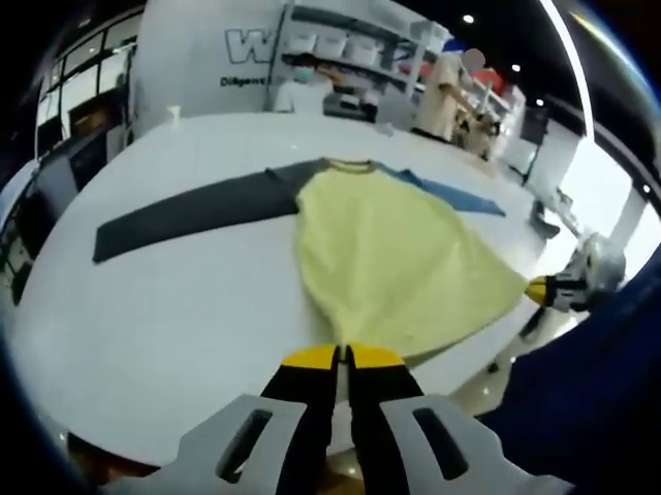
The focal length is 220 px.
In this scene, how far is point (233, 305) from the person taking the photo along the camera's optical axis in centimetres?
17.8

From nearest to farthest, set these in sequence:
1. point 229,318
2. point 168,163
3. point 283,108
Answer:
1. point 229,318
2. point 168,163
3. point 283,108

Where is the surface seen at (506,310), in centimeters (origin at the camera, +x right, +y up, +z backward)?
(24.2, -9.1, -23.2)

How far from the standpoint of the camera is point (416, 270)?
0.257 metres

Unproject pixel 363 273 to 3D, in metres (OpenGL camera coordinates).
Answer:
(0.029, -0.029, -0.233)

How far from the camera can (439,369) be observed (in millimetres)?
165

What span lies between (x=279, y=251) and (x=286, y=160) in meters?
0.281

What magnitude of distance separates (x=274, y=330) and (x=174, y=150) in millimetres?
561

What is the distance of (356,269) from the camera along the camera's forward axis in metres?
0.235

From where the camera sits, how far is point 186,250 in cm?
20.9

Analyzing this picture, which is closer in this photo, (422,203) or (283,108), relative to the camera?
(422,203)

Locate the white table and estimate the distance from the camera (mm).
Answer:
[155,309], 148 mm

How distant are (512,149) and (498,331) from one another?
5.082 m

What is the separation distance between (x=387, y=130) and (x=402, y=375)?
3.761 feet

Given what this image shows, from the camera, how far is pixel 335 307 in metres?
0.195

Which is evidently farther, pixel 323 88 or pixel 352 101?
pixel 352 101

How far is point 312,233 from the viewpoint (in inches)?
10.31

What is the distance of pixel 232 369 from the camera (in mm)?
136
